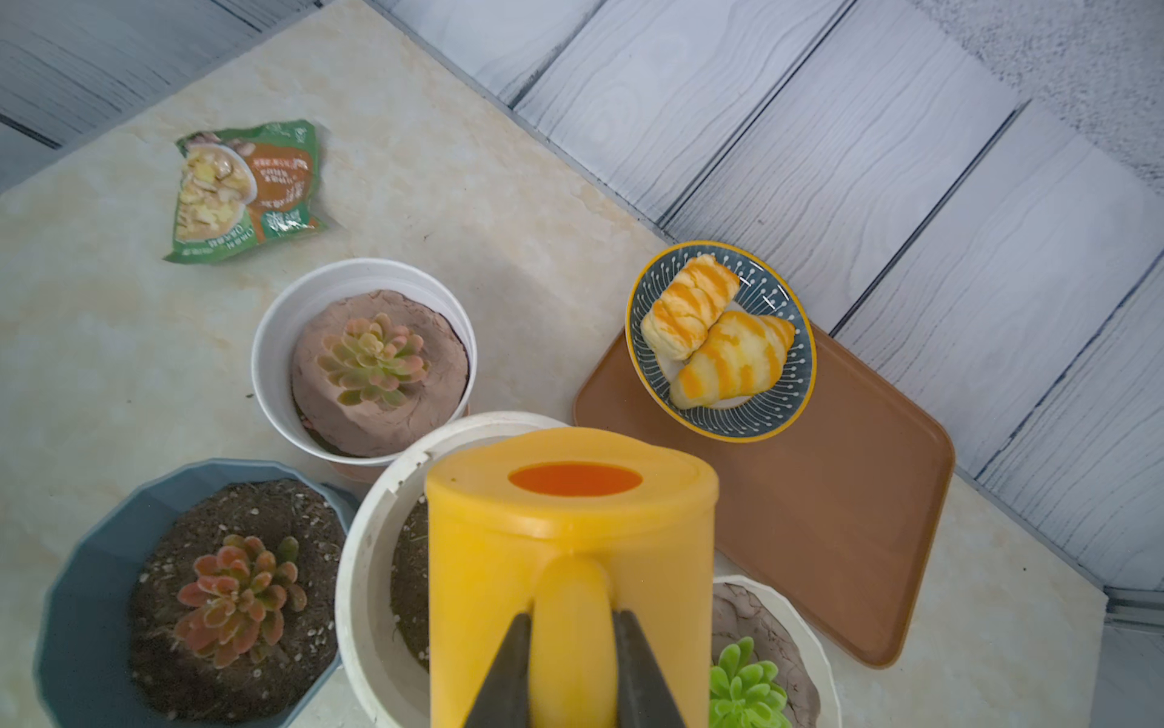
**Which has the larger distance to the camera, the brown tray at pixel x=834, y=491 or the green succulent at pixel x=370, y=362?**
the brown tray

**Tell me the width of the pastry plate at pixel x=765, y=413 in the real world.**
18.6 cm

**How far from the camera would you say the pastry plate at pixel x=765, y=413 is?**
36.9 cm

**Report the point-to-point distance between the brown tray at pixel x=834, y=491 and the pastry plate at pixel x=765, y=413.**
10.8 cm

